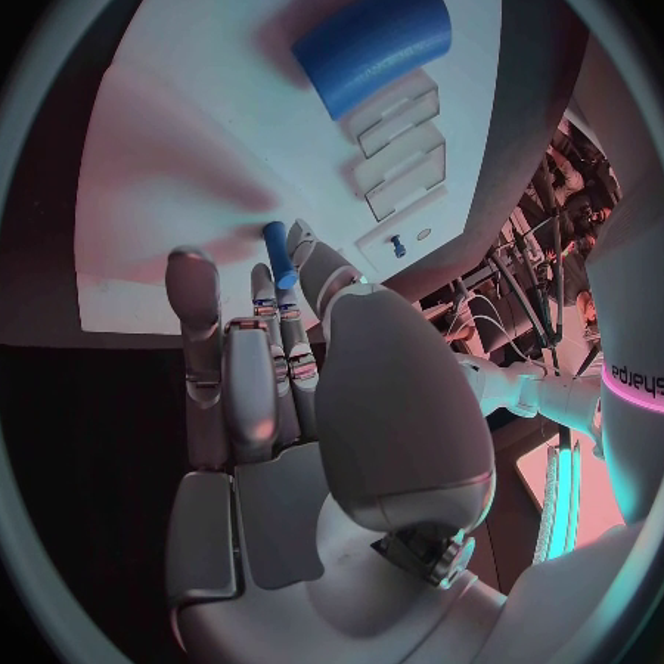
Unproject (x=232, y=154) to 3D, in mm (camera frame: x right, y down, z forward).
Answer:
(-54, -75, 81)

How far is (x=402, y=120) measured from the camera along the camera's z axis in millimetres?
84

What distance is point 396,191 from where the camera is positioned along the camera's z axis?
0.426 feet

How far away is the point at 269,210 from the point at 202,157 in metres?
0.058

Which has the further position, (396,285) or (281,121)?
(396,285)

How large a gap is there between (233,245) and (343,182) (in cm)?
9.3

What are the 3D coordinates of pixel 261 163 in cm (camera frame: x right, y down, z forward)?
(-4.1, -7.8, 9.4)

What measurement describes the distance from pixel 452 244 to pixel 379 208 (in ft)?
0.912

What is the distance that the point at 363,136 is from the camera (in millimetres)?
90

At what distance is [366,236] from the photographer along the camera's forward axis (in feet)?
0.668

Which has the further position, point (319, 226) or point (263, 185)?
point (319, 226)

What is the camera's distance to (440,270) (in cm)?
46.1

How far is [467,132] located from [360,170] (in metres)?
0.102

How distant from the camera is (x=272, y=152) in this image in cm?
9.1

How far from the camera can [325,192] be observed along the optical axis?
13.3cm

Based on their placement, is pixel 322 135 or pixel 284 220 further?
pixel 284 220

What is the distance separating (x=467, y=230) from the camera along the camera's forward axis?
0.299 metres

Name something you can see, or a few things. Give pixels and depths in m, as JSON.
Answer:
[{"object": "blue peg", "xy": [276, 250], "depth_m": 0.126}]
